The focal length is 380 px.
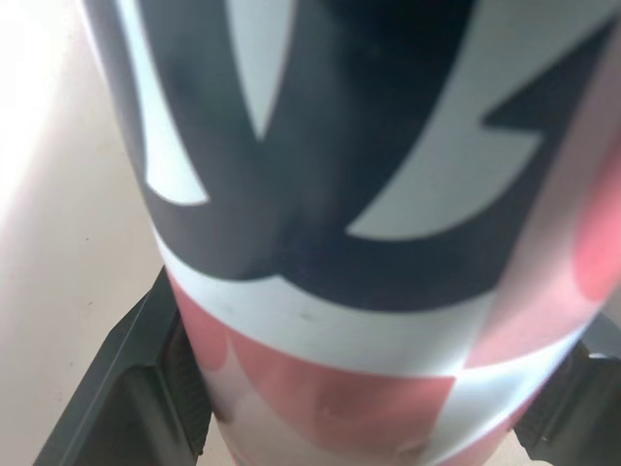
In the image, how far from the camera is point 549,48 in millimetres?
35

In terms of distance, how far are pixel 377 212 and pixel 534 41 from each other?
21 millimetres

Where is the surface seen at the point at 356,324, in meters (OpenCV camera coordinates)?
(0.006, 0.012, 0.050)

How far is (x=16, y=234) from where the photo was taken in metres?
0.169

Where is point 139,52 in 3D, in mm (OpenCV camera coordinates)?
(-20, -20, 43)

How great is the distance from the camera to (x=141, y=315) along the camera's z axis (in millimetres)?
64

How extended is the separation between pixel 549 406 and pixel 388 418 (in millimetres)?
27

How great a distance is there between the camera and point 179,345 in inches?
2.40

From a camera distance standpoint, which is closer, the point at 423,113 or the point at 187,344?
the point at 423,113

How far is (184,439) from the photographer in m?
0.065

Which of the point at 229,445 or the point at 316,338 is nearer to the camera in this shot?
the point at 316,338

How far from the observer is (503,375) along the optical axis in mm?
58

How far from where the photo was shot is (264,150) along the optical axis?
0.042 m

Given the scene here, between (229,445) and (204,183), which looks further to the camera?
(229,445)

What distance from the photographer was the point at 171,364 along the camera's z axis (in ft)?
0.195

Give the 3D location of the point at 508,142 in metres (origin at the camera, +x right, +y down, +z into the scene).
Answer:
(0.020, -0.009, 0.039)

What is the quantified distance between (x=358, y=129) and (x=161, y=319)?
1.79 inches

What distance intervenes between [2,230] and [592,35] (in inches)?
8.45

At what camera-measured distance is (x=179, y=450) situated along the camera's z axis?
2.53 inches

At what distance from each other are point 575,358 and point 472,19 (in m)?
0.055
